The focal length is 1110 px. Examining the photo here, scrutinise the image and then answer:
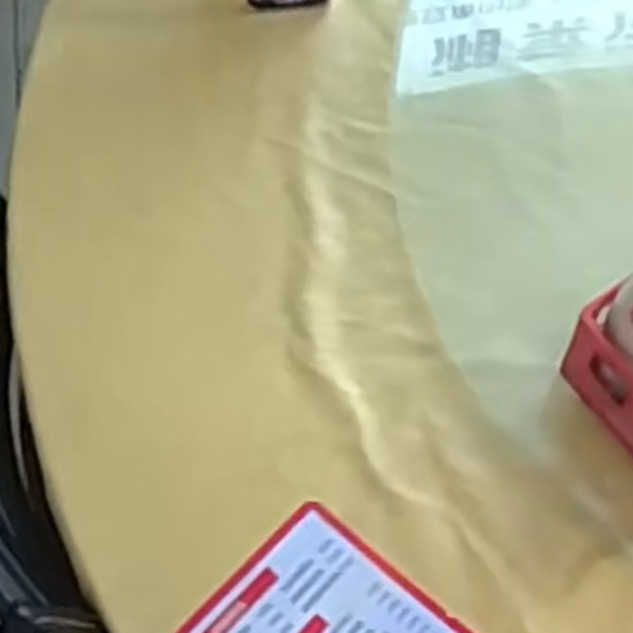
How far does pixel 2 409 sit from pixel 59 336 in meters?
0.137

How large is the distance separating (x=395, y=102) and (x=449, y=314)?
0.201m

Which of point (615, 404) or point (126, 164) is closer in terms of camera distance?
point (615, 404)

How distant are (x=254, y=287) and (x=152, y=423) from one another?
0.424 ft

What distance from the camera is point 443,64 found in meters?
2.695

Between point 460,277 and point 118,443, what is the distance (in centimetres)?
28.1

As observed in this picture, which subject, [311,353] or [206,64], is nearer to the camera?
[311,353]

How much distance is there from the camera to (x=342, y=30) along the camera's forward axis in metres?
0.948

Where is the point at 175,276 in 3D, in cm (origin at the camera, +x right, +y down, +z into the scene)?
(-10.8, -3.1, 85.9)

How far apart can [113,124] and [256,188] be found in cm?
12.8

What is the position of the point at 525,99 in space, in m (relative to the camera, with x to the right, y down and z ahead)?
(0.174, -0.181, 0.919)

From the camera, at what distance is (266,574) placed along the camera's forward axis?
766mm

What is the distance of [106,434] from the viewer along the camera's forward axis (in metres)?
0.816

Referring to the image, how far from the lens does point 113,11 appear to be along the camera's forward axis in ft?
3.133

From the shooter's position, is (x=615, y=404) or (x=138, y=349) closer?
(x=615, y=404)

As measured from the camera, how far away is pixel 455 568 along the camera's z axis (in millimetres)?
770

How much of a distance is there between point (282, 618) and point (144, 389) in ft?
0.648

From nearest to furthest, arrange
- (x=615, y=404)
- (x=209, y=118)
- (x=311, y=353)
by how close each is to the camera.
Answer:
(x=615, y=404), (x=311, y=353), (x=209, y=118)

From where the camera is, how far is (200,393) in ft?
2.721

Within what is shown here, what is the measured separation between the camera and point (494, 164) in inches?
34.68

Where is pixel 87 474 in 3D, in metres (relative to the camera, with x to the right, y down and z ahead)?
(-0.164, 0.113, 0.805)

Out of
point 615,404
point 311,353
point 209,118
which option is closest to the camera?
point 615,404

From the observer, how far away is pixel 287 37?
951 millimetres
